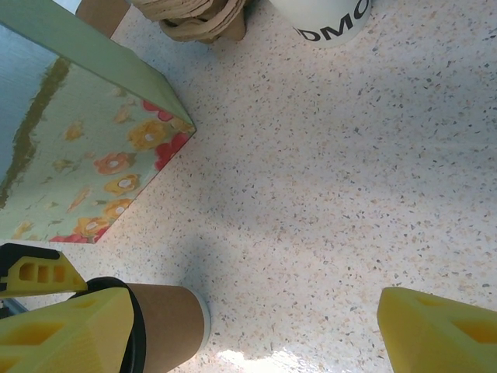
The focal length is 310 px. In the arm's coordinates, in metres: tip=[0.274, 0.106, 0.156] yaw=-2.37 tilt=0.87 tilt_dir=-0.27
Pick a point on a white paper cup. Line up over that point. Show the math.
White paper cup: pixel (327, 23)
Spot straight below the gripper: (361, 283)
Gap right in the image ~ 0.003 m
Gap up in the image ~ 0.190 m
Image right, in the arm's axes = (cos(yaw), sin(yaw)) = (cos(-2.37), sin(-2.37)) = (-0.717, -0.697)
Image up, in the arm's axes = (-sin(yaw), cos(yaw)) = (0.697, -0.717)
Move = gap right * image right + gap up * image up = 0.003 * (-0.717, -0.697) + 0.190 * (0.697, -0.717) = (0.130, -0.138) m
New position = tip + move = (0.274, 0.106) + (0.130, -0.138) = (0.404, -0.032) m
Length of the move = sqrt(0.130**2 + (-0.138)**2) = 0.190 m
Already lined up (within 0.02 m)? 0.190 >= 0.02, so no
